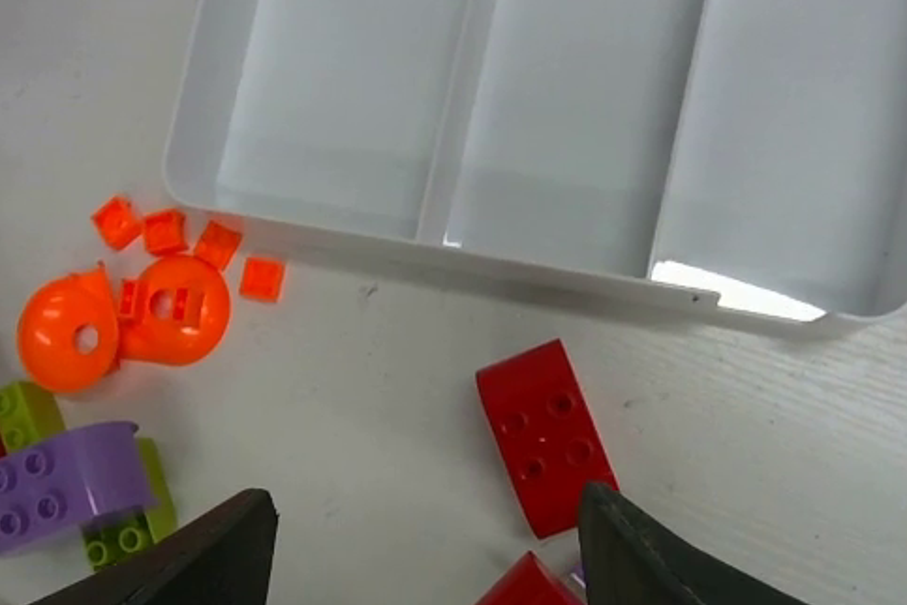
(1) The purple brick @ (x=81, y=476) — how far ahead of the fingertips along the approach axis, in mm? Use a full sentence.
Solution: The forward offset of the purple brick @ (x=81, y=476) from the gripper's fingertips along the gripper's axis is 63 millimeters.
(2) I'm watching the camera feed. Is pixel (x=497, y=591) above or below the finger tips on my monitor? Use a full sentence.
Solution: Pixel (x=497, y=591) appears below the finger tips in the picture.
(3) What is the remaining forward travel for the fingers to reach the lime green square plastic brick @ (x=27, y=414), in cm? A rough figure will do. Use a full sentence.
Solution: Ignoring sideways offset, the lime green square plastic brick @ (x=27, y=414) is ahead of the fingertips along the approach axis by 11 centimeters.
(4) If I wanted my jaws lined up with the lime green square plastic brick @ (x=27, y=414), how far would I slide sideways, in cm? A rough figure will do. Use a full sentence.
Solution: To line the gripper up with the lime green square plastic brick @ (x=27, y=414), it needs to move 17 centimeters to the left.
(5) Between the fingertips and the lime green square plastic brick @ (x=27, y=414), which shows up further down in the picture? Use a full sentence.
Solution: In the picture, the fingertips appear further down.
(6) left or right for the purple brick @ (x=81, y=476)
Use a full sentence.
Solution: With respect to the fingers, the purple brick @ (x=81, y=476) is located on the left.
